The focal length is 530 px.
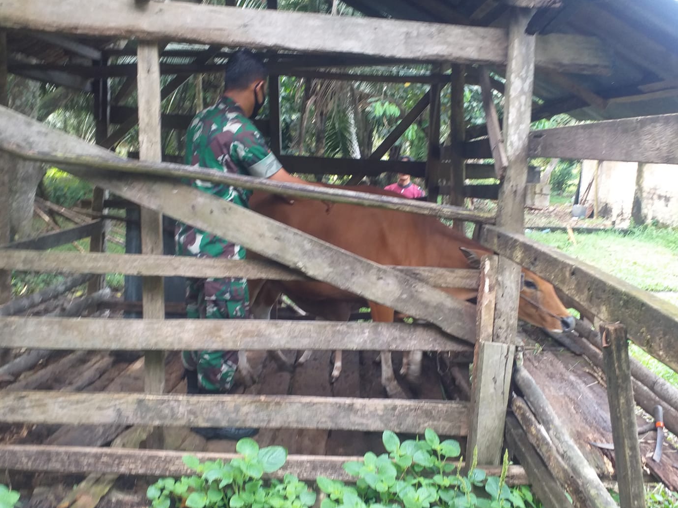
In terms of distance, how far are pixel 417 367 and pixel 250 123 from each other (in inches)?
89.7

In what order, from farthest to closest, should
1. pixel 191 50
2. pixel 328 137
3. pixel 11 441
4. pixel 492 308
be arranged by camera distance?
pixel 328 137 → pixel 191 50 → pixel 11 441 → pixel 492 308

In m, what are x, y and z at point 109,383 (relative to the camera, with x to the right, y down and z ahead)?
(-1.67, 0.94, 3.88)

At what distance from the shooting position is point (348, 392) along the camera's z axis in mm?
3894

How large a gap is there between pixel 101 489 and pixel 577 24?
10.8 feet

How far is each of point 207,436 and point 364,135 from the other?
6502 millimetres

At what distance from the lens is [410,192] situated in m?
6.67

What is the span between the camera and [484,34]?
8.29 ft

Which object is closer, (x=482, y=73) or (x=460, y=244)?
(x=482, y=73)

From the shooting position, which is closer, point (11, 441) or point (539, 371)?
point (11, 441)

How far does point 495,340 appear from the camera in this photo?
8.35 feet

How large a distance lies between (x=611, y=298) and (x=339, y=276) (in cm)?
126

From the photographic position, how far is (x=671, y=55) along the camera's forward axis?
103 inches

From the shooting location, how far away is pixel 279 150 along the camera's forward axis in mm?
4933

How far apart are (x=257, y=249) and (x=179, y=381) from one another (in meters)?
1.90

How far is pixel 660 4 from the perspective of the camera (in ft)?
7.34

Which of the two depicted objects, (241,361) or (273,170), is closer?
(273,170)

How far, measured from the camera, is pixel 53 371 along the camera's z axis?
12.7ft

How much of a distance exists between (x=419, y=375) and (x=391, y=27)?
8.73 feet

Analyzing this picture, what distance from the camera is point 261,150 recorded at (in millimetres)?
2787

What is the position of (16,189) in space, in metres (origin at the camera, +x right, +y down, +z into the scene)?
(-5.07, -1.00, 8.52)

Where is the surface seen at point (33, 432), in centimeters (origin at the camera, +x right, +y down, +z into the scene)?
(-185, 108, 323)

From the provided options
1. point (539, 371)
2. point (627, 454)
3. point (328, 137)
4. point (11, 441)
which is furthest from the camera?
point (328, 137)
